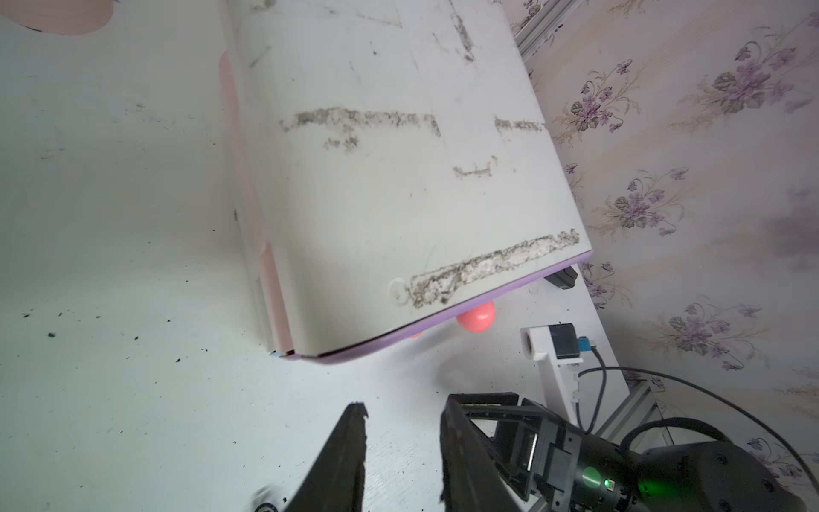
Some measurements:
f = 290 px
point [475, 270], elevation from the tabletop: 227 millimetres
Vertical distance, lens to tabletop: 323 millimetres
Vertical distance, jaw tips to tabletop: 230 millimetres
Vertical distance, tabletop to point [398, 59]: 232 millimetres
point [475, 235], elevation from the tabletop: 228 millimetres
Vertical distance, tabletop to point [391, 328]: 226 millimetres
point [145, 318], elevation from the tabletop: 0 millimetres
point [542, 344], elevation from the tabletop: 125 millimetres
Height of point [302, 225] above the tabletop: 222 millimetres
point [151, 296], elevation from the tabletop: 0 millimetres
